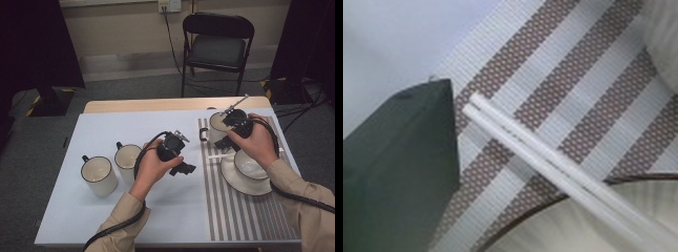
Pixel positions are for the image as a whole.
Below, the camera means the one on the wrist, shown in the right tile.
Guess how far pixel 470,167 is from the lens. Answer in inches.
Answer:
8.2
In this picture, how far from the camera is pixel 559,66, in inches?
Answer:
8.1
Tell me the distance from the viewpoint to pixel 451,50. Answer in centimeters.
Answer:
21.3
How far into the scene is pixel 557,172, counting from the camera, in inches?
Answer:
6.5
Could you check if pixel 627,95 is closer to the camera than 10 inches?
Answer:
Yes.
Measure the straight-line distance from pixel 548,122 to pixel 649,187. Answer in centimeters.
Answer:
5.3
